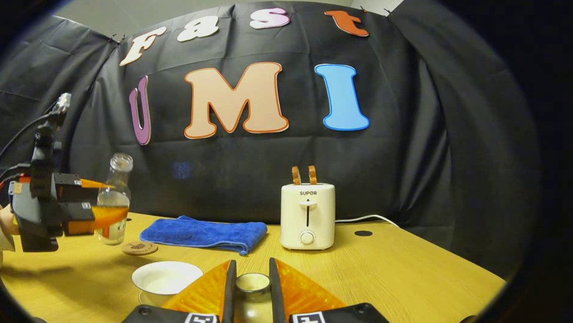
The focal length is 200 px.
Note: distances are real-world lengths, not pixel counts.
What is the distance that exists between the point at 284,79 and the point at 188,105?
411 mm

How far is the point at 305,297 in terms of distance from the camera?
0.260 ft

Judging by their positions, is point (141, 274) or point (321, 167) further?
point (321, 167)

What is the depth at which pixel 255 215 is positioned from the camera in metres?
0.695

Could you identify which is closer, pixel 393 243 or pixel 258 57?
pixel 393 243

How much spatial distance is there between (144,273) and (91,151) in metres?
1.165

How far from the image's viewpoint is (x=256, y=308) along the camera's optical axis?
84 millimetres

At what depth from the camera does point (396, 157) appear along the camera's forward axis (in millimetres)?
632

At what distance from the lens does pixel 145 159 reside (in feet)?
2.300

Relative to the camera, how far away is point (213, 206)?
27.71 inches

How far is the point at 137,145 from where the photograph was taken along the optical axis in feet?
2.328

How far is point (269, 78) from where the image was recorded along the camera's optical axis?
0.699m

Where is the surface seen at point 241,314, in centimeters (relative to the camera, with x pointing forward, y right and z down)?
(7.6, -2.2, 10.1)

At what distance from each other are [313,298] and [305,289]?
0.011 metres

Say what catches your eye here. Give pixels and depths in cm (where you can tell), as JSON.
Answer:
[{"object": "round wooden coaster", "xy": [140, 248], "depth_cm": 32.7}, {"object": "water bottle", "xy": [114, 198]}, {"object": "yellow wooden tabletop", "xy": [411, 284]}, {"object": "cream toaster", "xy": [308, 215], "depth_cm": 41.4}, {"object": "teacup lid", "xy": [252, 305], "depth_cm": 8.7}, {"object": "folded blue towel", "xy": [202, 233], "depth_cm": 45.7}]

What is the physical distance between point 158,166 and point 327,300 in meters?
0.850

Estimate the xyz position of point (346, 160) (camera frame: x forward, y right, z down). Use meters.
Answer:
(0.659, 0.214, -0.008)

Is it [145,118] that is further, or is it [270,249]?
[145,118]
